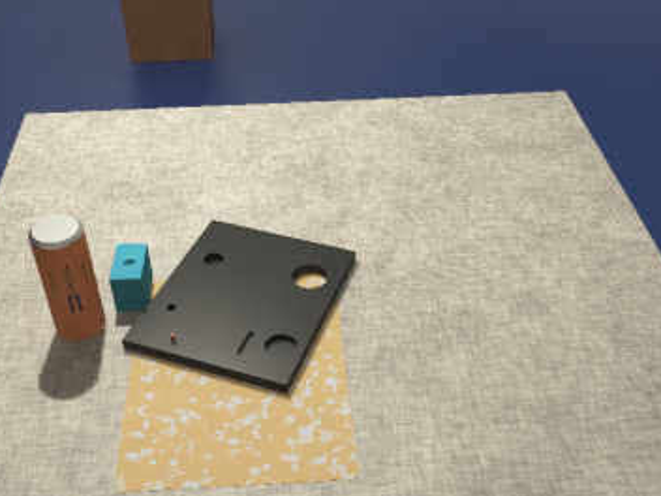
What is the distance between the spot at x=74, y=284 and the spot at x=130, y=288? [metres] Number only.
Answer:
0.078
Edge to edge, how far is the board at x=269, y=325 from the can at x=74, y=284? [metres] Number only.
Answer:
0.033
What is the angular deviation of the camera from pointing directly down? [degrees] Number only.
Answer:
51
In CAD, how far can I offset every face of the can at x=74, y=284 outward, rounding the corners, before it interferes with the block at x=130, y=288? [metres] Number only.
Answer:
0.014
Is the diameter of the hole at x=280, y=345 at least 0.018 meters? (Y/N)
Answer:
Y.
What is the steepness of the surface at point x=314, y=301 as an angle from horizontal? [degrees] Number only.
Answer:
1
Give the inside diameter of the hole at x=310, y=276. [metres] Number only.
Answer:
0.041
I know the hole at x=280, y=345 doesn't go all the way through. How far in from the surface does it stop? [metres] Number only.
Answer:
0.007
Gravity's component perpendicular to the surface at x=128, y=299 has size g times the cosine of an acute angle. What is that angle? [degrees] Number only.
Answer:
90
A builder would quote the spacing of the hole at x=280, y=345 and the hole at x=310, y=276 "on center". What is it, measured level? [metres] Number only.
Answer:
0.113
